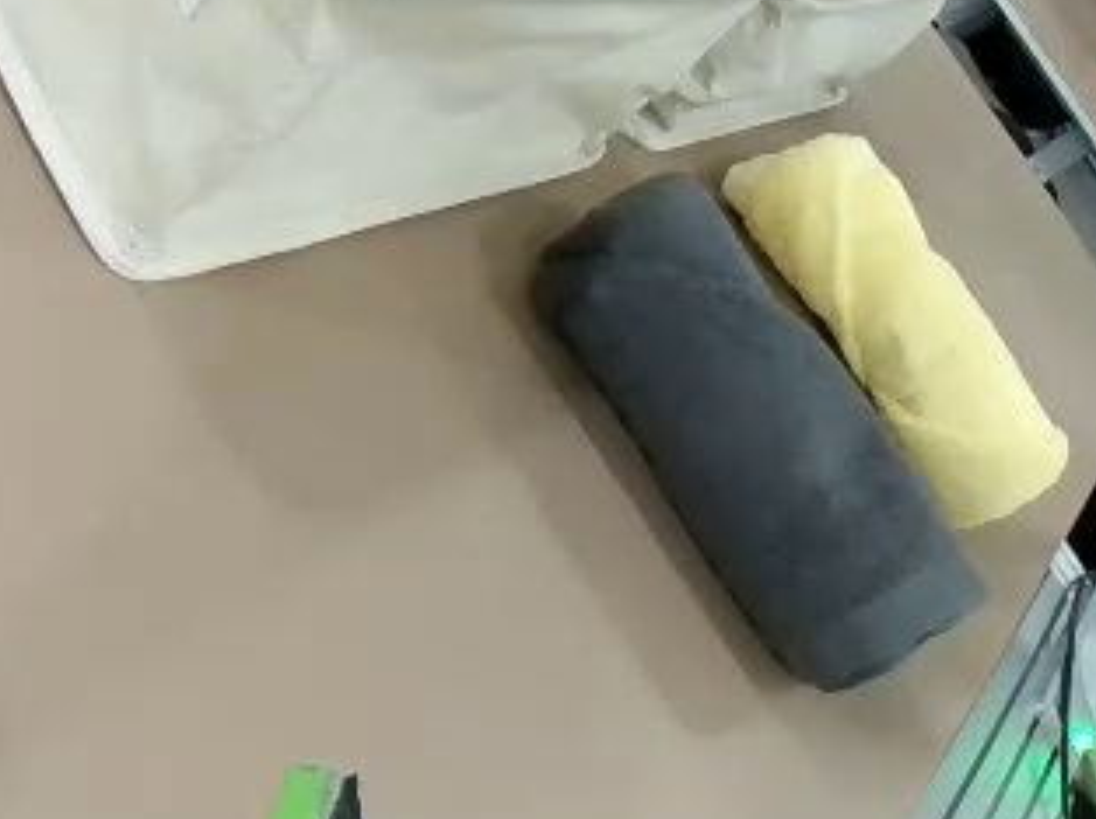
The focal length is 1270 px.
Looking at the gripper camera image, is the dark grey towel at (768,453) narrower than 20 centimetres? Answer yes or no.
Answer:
Yes.
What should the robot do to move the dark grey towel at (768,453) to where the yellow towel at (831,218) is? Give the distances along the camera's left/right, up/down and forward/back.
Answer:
Right 4.0 centimetres, up 11.5 centimetres, forward 15.4 centimetres.
